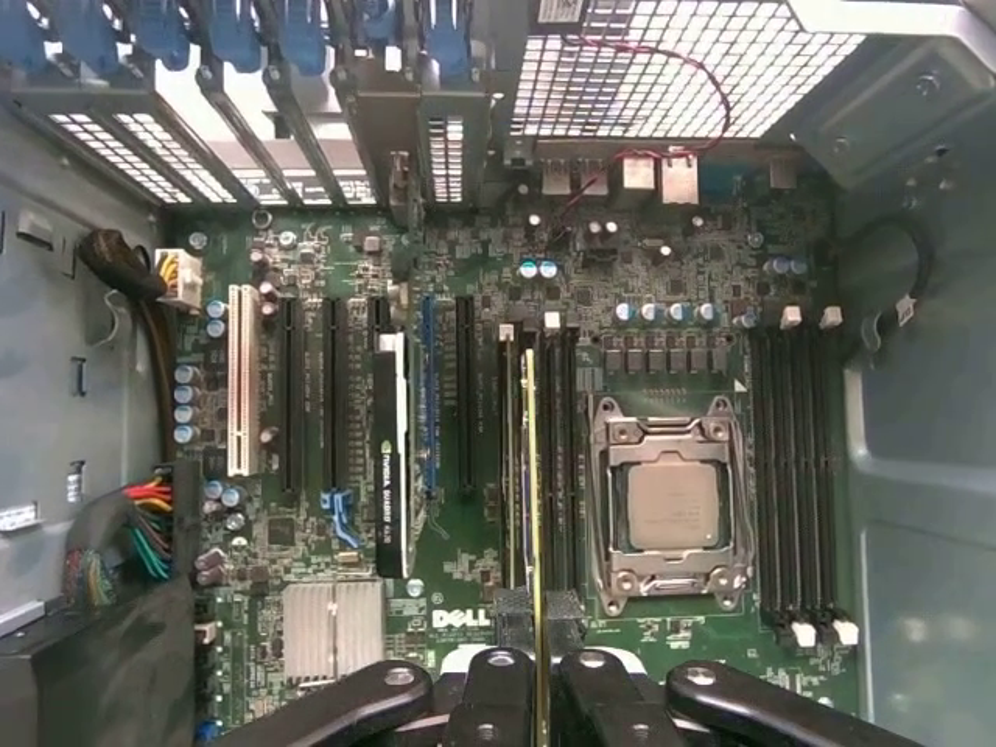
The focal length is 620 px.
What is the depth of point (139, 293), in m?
0.24
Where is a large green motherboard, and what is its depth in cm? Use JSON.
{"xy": [662, 291], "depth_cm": 30.2}
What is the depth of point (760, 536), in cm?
29.5
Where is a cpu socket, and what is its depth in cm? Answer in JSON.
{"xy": [669, 522], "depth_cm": 28.8}
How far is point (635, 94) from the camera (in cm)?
23.0
